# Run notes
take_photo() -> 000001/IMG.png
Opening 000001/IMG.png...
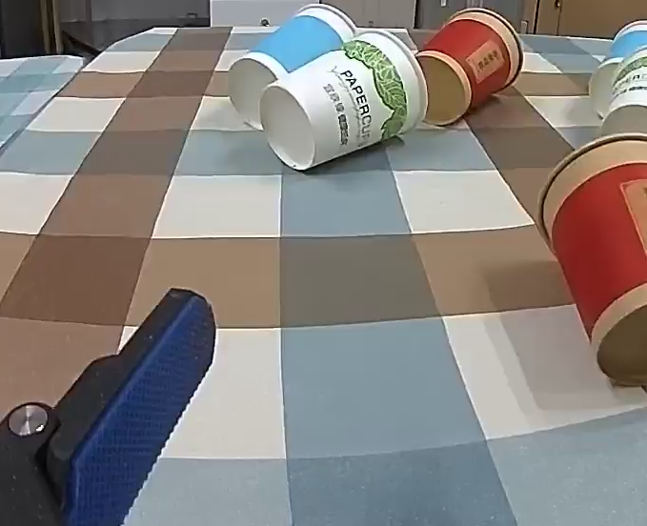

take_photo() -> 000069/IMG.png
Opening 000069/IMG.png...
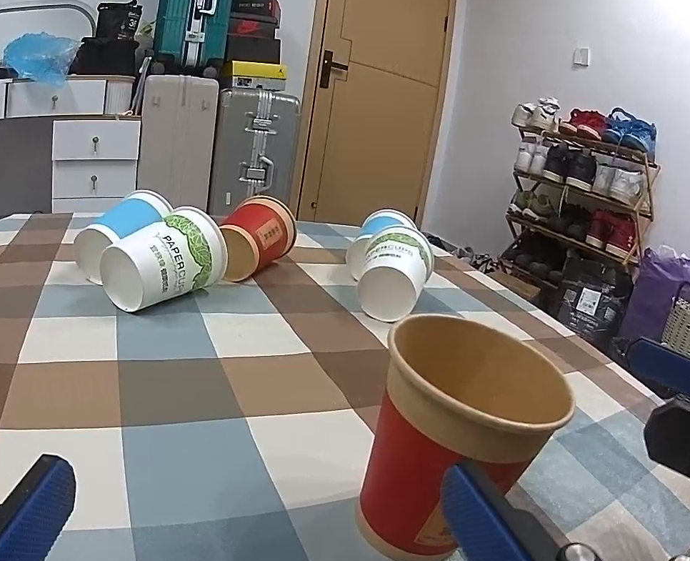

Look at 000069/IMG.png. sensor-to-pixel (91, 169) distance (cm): 144
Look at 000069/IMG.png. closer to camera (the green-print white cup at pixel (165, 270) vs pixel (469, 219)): green-print white cup at pixel (165, 270)
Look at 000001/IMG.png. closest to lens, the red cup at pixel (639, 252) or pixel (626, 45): red cup at pixel (639, 252)
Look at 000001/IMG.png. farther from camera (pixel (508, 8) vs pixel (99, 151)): pixel (508, 8)
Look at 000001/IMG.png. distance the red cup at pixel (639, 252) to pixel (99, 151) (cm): 32
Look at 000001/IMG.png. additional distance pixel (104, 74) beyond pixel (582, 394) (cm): 29
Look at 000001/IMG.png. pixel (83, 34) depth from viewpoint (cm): 195
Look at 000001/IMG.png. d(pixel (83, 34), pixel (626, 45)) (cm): 204
